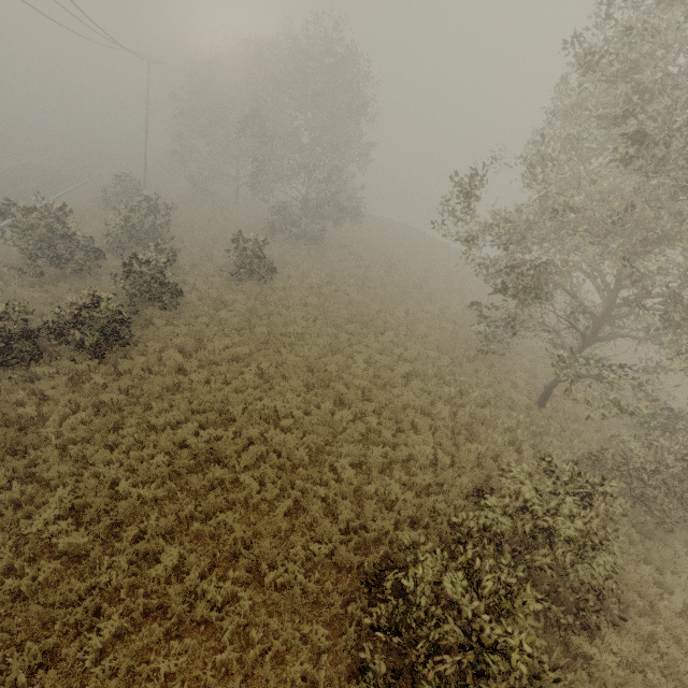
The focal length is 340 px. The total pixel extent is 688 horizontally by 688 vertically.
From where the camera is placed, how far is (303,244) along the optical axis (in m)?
27.9

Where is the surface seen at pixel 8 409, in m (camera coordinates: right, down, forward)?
(-8.87, 1.72, 9.08)

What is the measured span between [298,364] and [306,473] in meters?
5.42

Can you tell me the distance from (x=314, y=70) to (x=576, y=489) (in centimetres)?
2741

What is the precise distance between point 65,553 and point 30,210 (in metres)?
14.9

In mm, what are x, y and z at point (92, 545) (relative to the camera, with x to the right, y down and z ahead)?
(-5011, 4024, 6867)

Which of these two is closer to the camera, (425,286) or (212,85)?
(425,286)

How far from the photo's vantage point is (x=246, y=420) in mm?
10273

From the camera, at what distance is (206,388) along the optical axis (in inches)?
452

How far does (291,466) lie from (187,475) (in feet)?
8.85

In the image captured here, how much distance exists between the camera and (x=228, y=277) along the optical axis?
19.7m

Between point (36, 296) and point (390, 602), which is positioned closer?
point (390, 602)

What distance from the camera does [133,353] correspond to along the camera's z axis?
12516mm

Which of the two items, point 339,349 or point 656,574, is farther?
point 339,349

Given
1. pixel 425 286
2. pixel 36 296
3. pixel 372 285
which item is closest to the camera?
pixel 36 296

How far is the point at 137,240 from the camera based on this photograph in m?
20.6

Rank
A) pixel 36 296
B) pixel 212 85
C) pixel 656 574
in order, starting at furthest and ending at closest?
pixel 212 85 → pixel 36 296 → pixel 656 574

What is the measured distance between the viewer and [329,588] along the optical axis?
7164 mm

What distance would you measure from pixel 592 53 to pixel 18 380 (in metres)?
17.4

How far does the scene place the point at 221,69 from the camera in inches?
1277

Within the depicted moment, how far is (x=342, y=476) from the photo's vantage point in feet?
30.3

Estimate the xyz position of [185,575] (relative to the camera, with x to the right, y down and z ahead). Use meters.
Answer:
(-3.09, 4.51, 6.70)
